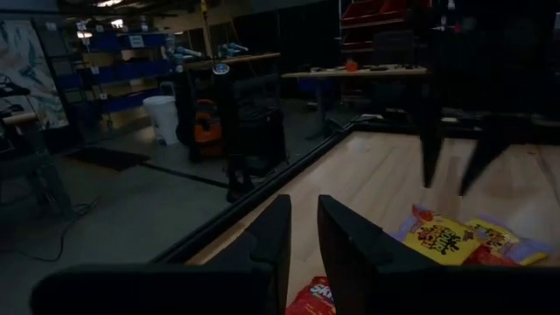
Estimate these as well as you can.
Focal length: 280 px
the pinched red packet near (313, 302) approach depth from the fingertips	10.9 cm
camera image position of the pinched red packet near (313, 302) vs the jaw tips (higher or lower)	lower
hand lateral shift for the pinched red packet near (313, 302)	2.0 cm to the right
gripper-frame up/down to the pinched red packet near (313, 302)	16.3 cm down
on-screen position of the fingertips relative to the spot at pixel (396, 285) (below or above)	above
